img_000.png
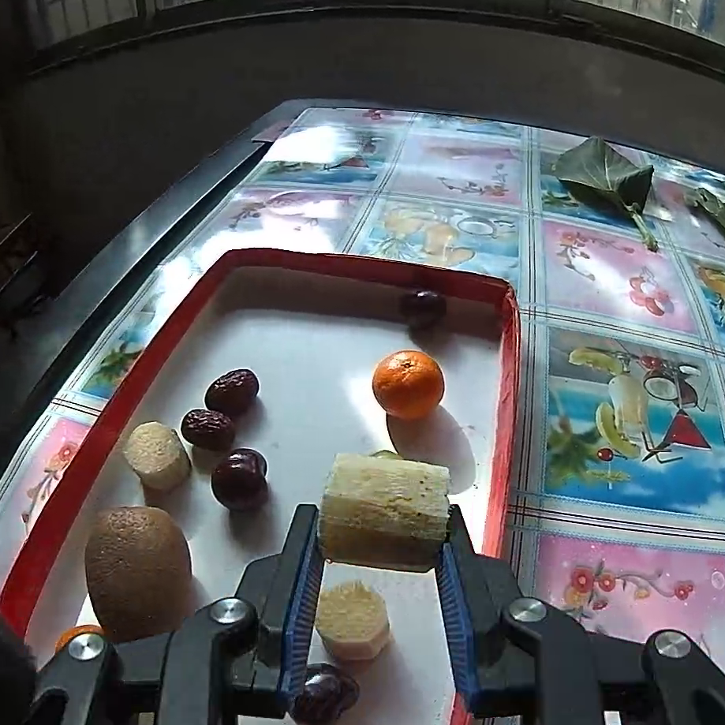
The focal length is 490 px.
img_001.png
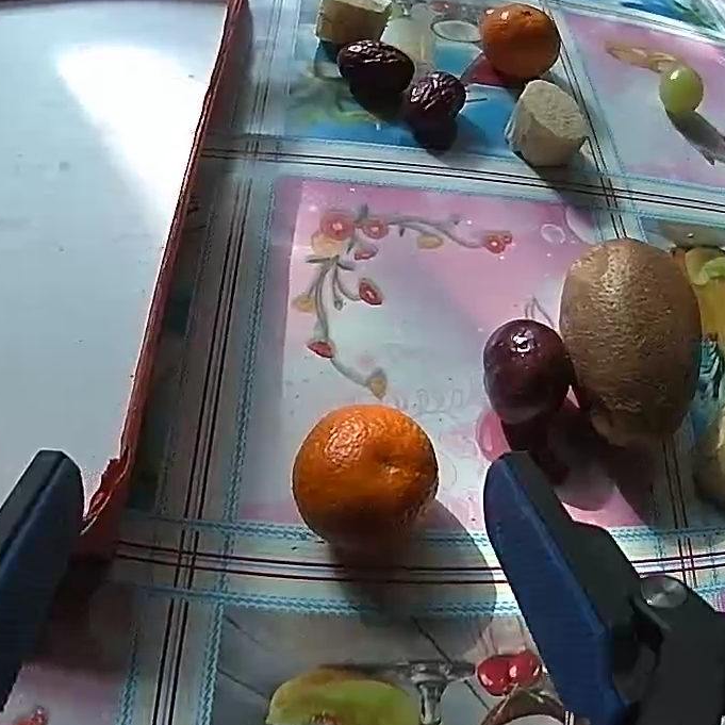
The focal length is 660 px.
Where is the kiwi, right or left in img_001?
right

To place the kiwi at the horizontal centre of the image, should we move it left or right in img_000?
right

